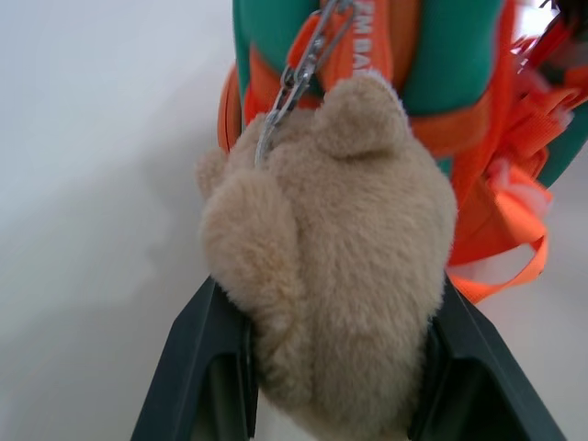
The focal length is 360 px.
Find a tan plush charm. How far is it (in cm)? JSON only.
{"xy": [339, 265], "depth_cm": 6.3}
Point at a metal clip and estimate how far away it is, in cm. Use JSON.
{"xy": [295, 82], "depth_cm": 8.2}
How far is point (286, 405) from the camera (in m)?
0.067
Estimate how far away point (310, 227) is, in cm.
6.7
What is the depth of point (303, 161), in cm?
7.2
